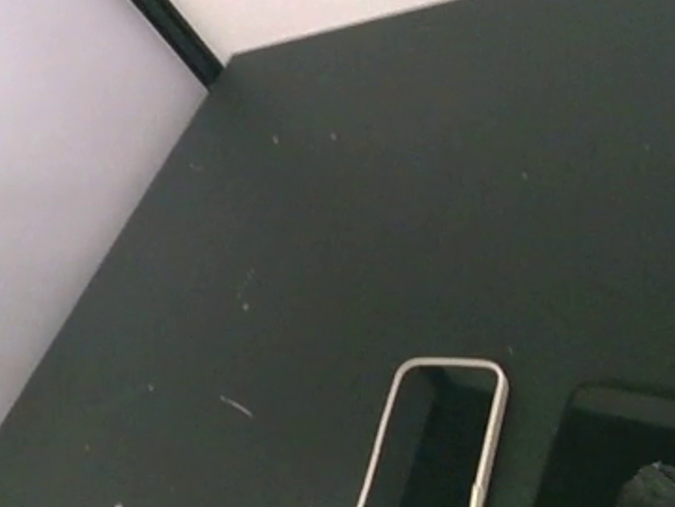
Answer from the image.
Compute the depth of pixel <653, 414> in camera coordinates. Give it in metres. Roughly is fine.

0.41

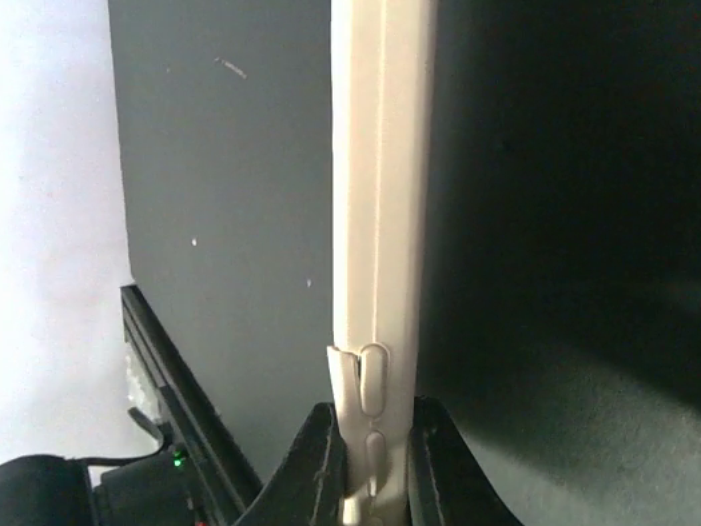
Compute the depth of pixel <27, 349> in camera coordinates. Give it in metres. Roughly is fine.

0.61

